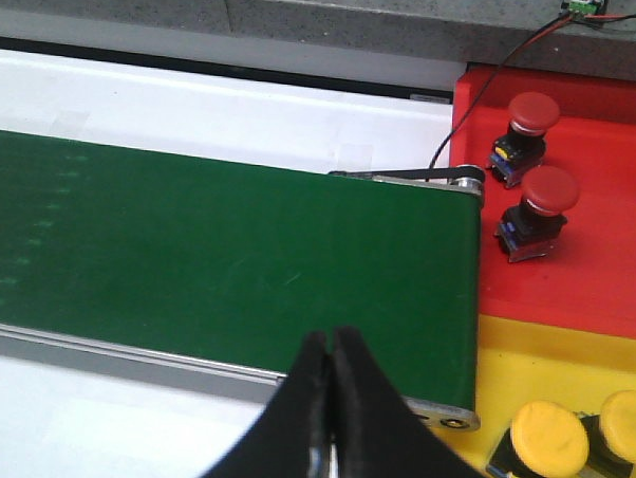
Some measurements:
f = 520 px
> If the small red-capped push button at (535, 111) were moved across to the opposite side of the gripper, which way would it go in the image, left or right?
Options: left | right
left
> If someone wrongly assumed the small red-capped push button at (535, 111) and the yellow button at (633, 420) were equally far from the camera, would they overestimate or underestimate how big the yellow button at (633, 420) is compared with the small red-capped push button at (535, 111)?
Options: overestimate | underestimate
overestimate
